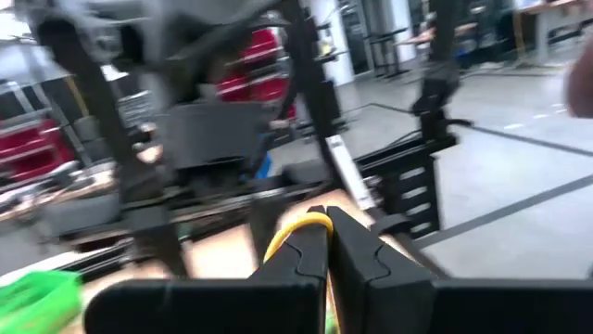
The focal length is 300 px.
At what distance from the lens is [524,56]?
434.0 centimetres

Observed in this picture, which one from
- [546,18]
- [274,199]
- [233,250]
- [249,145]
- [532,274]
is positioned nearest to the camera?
[249,145]

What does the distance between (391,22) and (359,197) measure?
5237 mm

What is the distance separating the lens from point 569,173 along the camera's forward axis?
1.849 meters

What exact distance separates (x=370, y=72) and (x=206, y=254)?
4.956 m

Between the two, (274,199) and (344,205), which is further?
(344,205)

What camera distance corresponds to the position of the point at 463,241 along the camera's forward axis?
157.7 cm

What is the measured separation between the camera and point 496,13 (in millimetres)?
4343

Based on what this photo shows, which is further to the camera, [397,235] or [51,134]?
[51,134]

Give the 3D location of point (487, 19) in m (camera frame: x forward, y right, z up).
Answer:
(4.377, 2.786, 2.221)

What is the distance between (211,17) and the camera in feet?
0.575

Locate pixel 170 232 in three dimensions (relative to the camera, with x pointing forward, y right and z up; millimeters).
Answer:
(190, -82, -40)

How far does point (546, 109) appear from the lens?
2836 mm

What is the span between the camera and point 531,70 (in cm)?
416.7

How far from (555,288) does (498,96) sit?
435.4 centimetres

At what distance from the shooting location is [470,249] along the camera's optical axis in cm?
151.5

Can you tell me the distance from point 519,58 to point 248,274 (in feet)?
17.990
